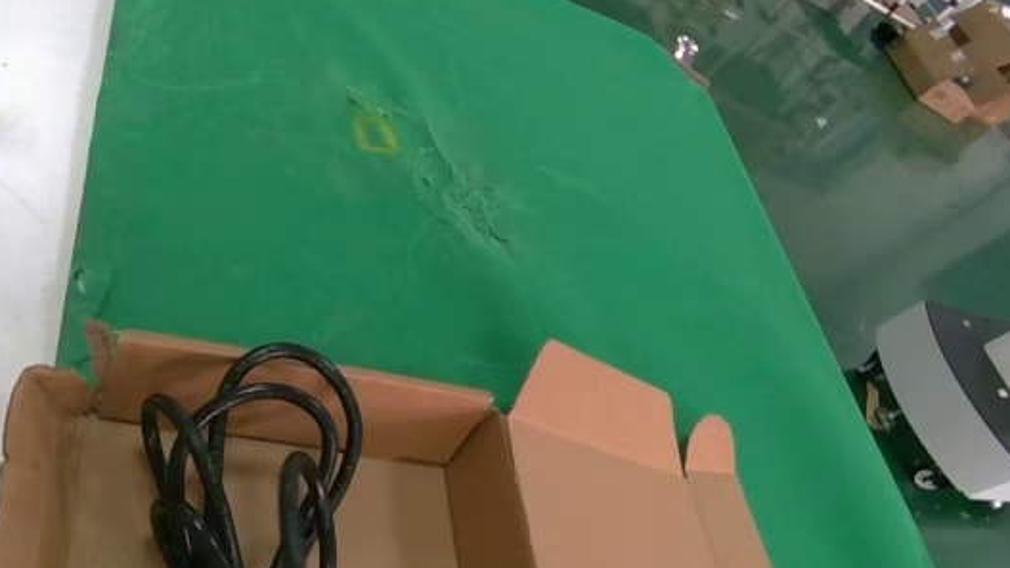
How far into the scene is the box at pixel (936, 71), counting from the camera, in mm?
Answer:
approx. 3933 mm
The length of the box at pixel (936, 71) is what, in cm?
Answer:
approx. 56.2 cm
